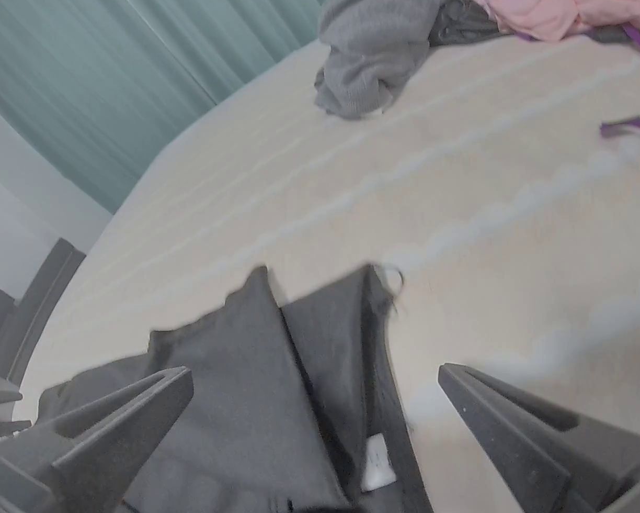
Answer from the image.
### How far into the scene is the spot at (319, 455), counting from the camera (inches)? Format: JSON
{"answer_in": 4.6}

### Based on this photo, what's the distance between the spot at (423, 147) and the spot at (132, 180) (inches)? Format: JSON
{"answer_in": 94.9}

### Could you tell me how far apart the spot at (121, 37) and the spot at (319, 455) really are (inches)? Format: JSON
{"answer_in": 78.6}

### what is distance of the spot at (228, 342) to the camera
Answer in inches. Format: JSON
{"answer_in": 7.4}

### Distance of the spot at (121, 37) from the lens (inches)? Format: JSON
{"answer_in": 40.9}

